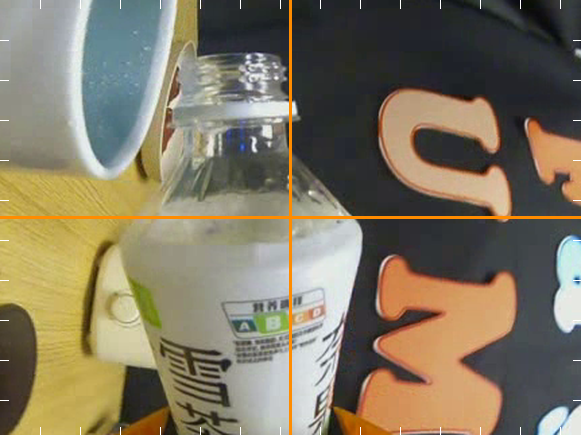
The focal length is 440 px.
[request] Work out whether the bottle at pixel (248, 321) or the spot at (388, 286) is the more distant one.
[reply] The spot at (388, 286).
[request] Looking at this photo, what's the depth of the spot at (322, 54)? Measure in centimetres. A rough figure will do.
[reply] 67 cm.
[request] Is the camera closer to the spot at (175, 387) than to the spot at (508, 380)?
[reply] Yes.
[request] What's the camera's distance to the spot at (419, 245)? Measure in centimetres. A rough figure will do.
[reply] 64 cm.
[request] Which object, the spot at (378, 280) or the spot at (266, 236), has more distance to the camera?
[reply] The spot at (378, 280).
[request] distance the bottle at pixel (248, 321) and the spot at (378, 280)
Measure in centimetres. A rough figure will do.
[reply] 55 cm.
